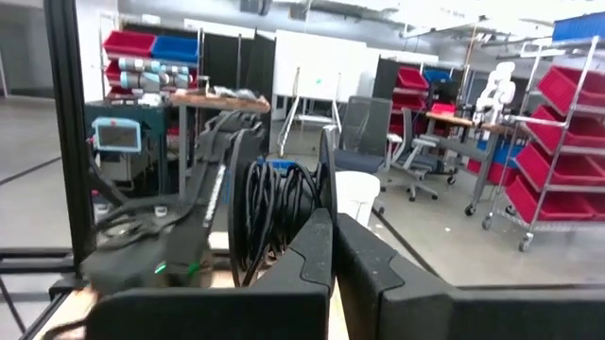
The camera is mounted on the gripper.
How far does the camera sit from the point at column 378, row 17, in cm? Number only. 518.7
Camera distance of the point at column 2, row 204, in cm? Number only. 230.7
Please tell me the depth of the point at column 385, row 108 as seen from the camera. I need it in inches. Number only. 116.3
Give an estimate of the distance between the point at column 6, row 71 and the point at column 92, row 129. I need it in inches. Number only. 180.5
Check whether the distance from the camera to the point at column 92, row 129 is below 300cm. yes
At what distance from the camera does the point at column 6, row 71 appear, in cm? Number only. 495.8
